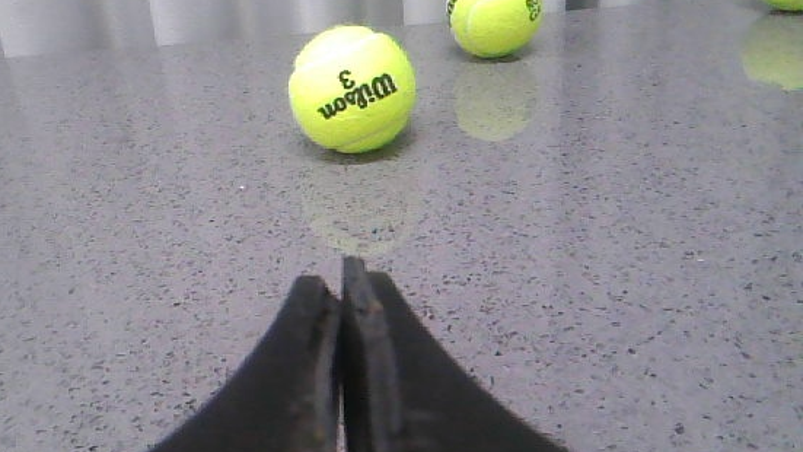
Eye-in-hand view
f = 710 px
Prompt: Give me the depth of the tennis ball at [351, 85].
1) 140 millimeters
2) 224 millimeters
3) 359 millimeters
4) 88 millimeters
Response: 3

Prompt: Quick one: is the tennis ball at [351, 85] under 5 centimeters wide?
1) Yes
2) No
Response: 2

